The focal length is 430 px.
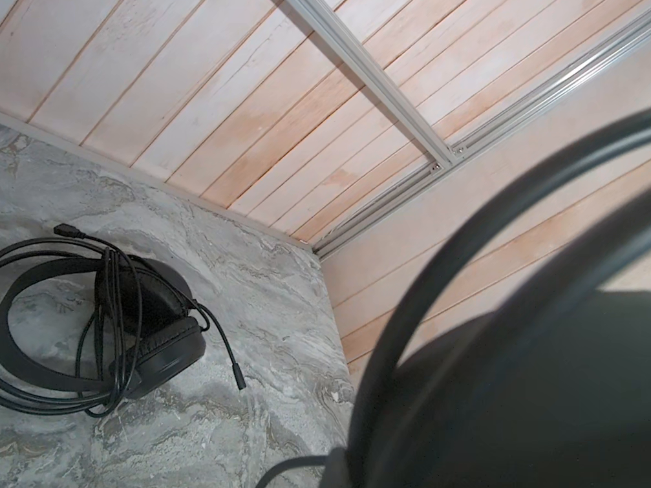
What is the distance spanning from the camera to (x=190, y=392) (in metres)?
0.599

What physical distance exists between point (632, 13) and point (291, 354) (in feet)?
2.815

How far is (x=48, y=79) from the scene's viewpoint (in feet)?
1.937

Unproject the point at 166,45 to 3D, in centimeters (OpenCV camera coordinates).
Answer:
(-21.2, -25.1, 59.4)

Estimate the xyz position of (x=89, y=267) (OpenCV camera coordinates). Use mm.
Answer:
(-264, 23, 519)

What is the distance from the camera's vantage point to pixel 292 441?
27.44 inches

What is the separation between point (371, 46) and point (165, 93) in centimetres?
32.1

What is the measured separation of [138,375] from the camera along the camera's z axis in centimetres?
47.5

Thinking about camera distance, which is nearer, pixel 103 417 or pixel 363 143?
pixel 103 417

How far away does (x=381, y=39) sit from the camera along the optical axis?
0.671m

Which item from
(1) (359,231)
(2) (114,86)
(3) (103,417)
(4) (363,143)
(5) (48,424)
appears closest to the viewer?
(5) (48,424)

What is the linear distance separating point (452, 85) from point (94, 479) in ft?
2.465

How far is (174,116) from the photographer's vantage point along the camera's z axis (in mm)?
685

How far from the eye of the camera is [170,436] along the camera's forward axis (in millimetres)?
549

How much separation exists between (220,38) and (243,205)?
1.146 feet

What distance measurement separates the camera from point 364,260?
40.10 inches

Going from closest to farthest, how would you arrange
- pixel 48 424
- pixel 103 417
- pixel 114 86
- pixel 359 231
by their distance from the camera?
pixel 48 424 < pixel 103 417 < pixel 114 86 < pixel 359 231

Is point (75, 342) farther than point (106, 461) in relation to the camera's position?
Yes

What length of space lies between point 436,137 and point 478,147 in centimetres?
12.0

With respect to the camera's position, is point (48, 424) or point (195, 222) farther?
point (195, 222)

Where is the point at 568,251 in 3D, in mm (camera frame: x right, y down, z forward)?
(35, 1, 59)

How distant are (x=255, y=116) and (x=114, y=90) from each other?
206mm

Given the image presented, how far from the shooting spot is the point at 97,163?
661 millimetres
